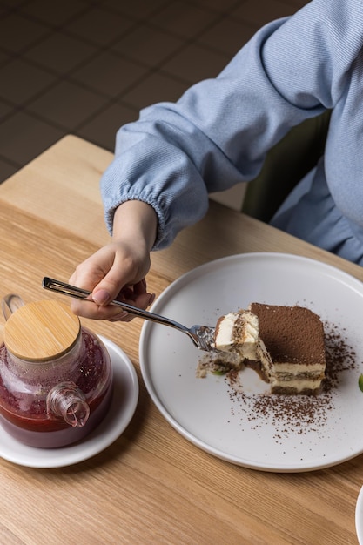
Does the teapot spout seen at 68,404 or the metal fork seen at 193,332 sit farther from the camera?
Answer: the metal fork
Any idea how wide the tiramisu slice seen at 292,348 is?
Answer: 69 millimetres
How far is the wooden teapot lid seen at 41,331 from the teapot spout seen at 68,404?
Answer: 74 millimetres
